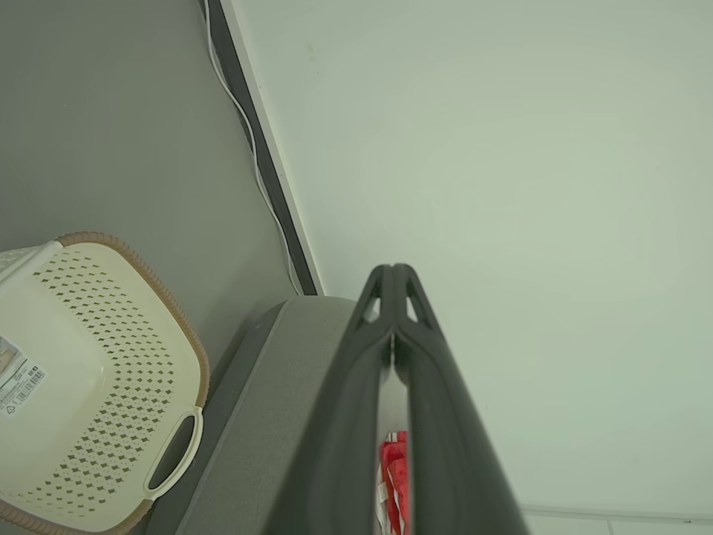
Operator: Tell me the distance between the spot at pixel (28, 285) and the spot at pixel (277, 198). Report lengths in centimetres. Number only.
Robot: 56.7
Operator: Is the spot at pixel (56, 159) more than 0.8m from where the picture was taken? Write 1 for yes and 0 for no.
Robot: 0
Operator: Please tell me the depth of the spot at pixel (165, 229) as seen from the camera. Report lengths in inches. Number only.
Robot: 24.9
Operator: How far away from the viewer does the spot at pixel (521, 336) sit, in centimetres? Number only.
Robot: 99.8
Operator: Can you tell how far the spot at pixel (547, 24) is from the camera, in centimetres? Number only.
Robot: 57.3
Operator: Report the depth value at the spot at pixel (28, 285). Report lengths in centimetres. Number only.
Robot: 42.4
